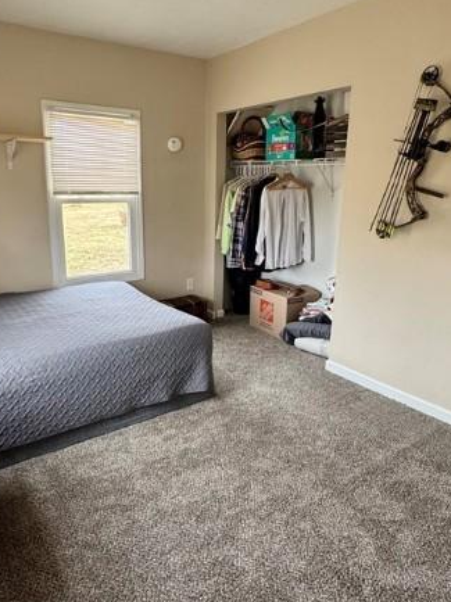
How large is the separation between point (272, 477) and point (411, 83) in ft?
7.32

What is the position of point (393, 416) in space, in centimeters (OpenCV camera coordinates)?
(99, 68, 262)

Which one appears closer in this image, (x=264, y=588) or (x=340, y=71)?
(x=264, y=588)

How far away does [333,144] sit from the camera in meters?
3.24

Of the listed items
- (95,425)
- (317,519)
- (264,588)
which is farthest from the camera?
(95,425)

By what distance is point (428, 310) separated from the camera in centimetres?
254

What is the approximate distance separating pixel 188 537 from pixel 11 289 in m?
2.31

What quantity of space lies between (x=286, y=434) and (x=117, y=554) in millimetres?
1109

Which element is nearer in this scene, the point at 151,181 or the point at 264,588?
the point at 264,588

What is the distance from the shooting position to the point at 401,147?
8.07 ft

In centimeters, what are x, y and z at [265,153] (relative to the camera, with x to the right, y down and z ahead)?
(34, -132, 370)

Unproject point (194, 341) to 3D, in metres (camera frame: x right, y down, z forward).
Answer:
(-0.20, 0.24, 2.59)

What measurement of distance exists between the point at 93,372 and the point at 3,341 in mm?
526

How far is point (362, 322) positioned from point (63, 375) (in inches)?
76.0

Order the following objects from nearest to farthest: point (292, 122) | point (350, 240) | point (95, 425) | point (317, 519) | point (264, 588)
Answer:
point (264, 588), point (317, 519), point (95, 425), point (350, 240), point (292, 122)

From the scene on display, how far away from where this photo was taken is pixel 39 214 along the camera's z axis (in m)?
3.14

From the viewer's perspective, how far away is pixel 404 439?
2.41 metres

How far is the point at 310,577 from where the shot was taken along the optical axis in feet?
5.18

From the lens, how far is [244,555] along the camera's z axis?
5.42 feet

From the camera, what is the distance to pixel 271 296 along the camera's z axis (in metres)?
3.85

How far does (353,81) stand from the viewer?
2642mm

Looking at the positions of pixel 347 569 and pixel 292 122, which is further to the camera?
pixel 292 122

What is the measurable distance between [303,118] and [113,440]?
2.80 m
